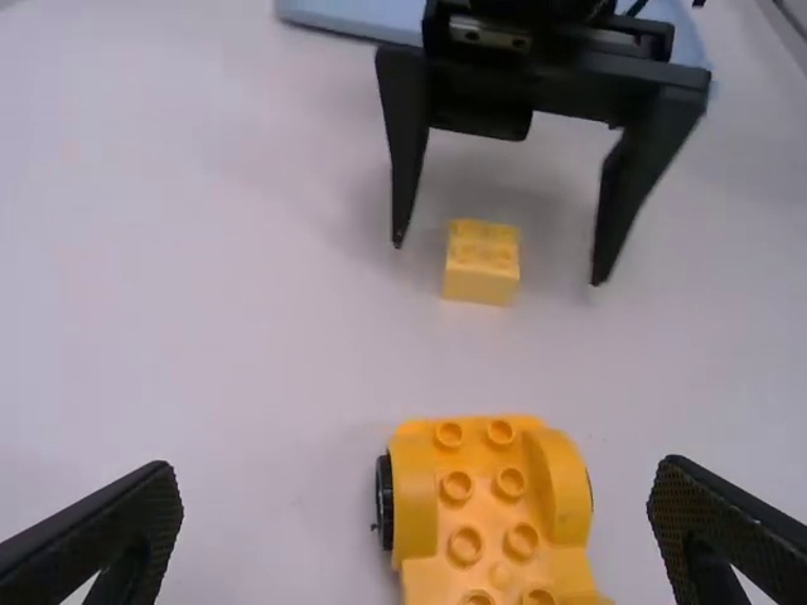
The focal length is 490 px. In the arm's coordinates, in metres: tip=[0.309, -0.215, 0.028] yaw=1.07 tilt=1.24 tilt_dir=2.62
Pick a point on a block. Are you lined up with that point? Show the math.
Block: at (483, 262)
Spot straight below the gripper: (407, 559)
Gap right in the image ~ 0.032 m
Gap up in the image ~ 0.121 m
Image right, in the arm's axes = (cos(yaw), sin(yaw)) = (cos(1.07), sin(1.07)) = (0.480, 0.877)
Image up, in the arm's axes = (-sin(yaw), cos(yaw)) = (-0.877, 0.480)
Move = gap right * image right + gap up * image up = 0.032 * (0.480, 0.877) + 0.121 * (-0.877, 0.480) = (-0.091, 0.086) m
Goal = tip + move = (0.309, -0.215) + (-0.091, 0.086) = (0.218, -0.129) m
Distance to move = sqrt((-0.091)**2 + 0.086**2) = 0.125 m
Lined up (within 0.02 m)? 0.125 >= 0.02, so no
